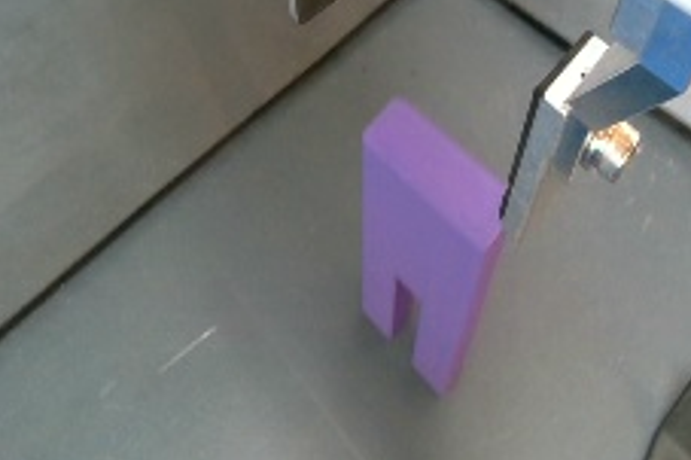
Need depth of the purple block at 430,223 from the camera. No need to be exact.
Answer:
16 cm or so.
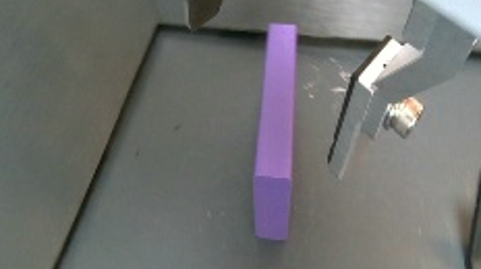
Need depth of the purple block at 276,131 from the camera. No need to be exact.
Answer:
18 cm or so.
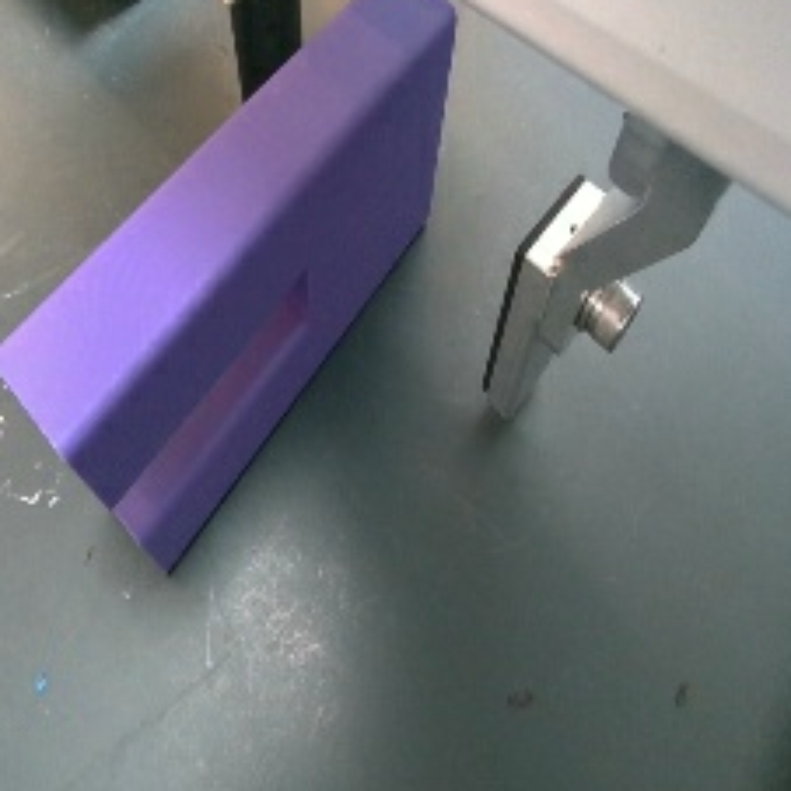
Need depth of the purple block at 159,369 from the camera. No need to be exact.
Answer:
9 cm or so.
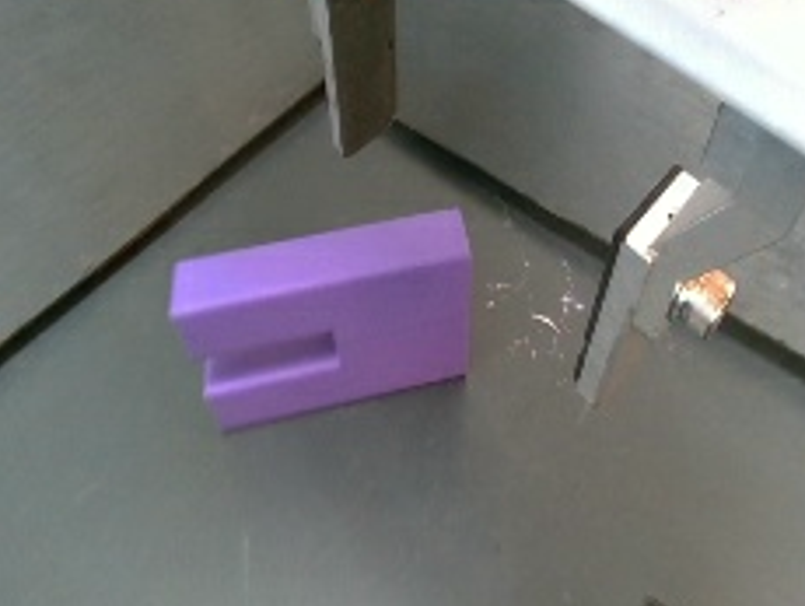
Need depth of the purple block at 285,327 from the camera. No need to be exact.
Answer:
19 cm or so.
